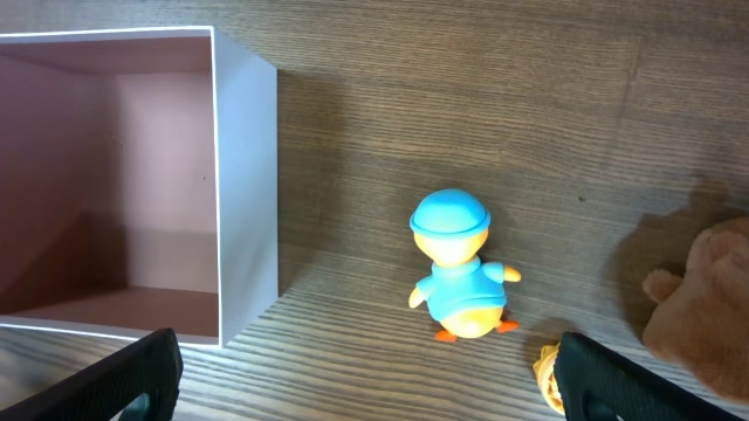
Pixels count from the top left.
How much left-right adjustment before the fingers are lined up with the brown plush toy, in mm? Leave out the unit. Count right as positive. 193
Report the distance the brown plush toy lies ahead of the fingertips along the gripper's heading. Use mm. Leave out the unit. 102
